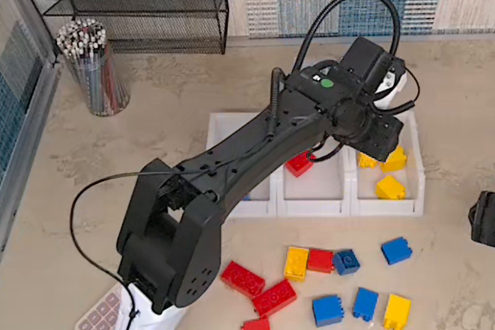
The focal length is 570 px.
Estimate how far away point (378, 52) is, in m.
0.72
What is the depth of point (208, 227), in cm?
52.1
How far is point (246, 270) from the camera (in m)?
0.90
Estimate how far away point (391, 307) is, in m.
0.84
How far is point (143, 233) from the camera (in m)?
0.56
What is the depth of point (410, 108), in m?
0.76
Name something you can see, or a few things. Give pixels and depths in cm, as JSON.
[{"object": "hollow yellow lego", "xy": [296, 267], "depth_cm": 90.5}, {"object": "blue lego beside yellow", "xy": [366, 300], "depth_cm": 87.2}, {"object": "yellow lego", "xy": [397, 310], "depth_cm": 84.3}, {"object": "red square lego", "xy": [318, 260], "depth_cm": 91.2}, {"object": "pencil cup with pencils", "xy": [86, 46], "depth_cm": 97.7}, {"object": "blue lego", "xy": [327, 310], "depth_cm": 86.1}]
